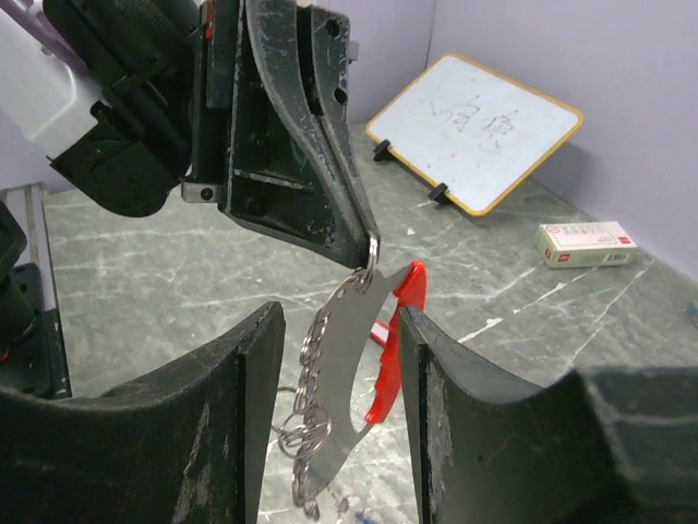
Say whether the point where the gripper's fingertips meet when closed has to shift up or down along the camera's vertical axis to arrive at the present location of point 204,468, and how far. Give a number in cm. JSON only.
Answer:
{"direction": "down", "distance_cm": 2.0}

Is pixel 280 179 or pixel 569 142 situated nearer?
pixel 280 179

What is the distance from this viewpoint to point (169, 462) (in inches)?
2.39

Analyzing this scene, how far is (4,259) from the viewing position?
37.0 centimetres

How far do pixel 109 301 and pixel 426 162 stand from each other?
483mm

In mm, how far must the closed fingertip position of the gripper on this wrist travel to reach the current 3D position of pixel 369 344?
320

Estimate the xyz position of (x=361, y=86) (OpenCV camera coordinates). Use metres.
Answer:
(0.009, -0.337, 0.838)

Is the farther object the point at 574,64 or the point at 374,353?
the point at 574,64

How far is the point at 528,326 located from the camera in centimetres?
49.1

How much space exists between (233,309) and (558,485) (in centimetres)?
47.3

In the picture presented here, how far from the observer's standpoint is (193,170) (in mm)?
204

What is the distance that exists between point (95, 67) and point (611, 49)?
2.076ft

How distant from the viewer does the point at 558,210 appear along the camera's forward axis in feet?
2.20

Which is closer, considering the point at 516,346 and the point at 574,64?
the point at 516,346

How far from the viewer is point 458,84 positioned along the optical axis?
2.368 ft

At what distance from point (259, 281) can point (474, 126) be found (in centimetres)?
41.2

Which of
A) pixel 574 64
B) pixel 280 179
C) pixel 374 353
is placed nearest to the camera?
pixel 280 179

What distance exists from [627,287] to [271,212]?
0.52 m

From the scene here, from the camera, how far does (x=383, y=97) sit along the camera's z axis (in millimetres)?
881

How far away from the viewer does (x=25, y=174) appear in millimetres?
621

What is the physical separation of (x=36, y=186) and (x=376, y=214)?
1.677 feet

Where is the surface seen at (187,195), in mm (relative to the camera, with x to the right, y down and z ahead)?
(-80, -30, 202)

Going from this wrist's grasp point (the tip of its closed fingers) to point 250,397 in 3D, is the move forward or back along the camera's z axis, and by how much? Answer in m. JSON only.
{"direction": "back", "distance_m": 0.046}

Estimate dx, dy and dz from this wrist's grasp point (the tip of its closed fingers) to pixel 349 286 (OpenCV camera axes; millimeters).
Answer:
(0, -6, 12)

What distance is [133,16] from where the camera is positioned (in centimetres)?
21.8

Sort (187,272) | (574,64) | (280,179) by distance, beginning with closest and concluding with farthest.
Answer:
(280,179) → (187,272) → (574,64)

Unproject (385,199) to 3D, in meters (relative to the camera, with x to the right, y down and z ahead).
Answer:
(0.044, -0.092, 0.664)
